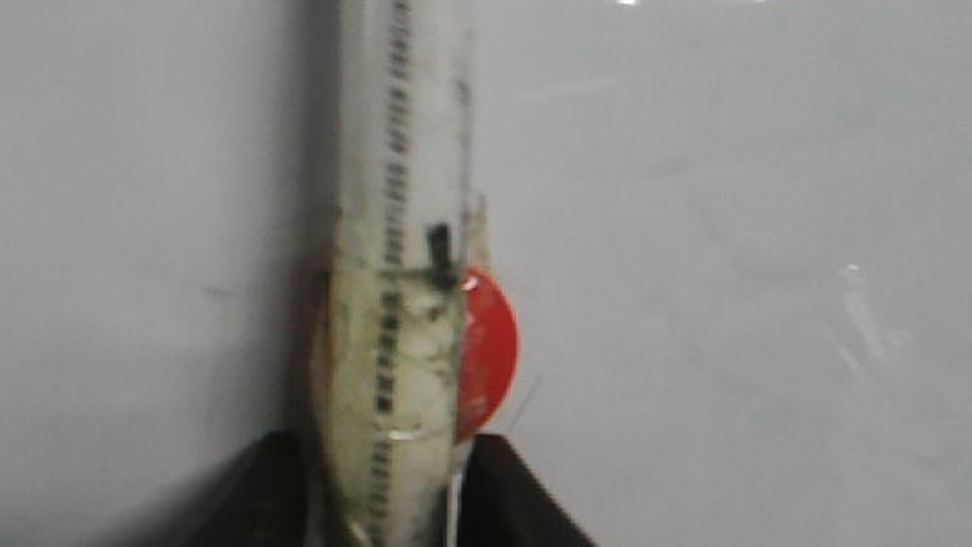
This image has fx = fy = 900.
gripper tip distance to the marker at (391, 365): 27 millimeters
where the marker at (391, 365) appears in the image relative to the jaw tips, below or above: above
